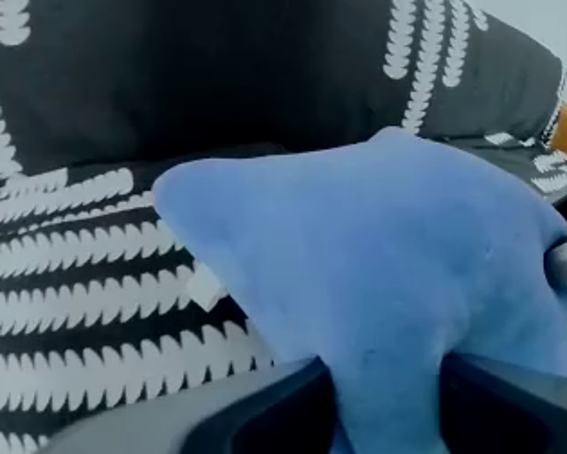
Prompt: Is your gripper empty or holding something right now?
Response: My gripper is holding something, with its jaws around part of a soft item.

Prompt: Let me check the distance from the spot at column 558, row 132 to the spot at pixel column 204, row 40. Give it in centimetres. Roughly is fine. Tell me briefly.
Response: 96 cm or so.

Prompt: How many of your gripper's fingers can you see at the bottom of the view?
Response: Two fingers.

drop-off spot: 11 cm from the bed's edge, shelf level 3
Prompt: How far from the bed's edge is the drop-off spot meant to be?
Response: The drop-off spot is meant to be 11 cm from the bed's edge.

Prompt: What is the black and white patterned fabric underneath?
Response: It is under the soft blue plush item.

